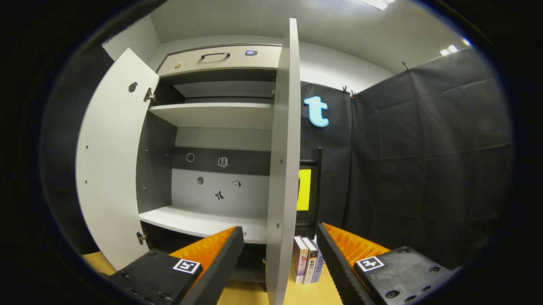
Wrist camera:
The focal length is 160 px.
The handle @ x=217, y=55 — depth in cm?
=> 48.6
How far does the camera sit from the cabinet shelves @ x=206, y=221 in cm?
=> 52.7
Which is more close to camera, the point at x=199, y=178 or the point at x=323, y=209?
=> point at x=199, y=178
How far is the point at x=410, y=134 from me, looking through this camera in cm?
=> 65.9
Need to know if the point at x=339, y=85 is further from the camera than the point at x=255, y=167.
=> yes
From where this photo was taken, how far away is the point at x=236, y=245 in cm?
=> 11.5
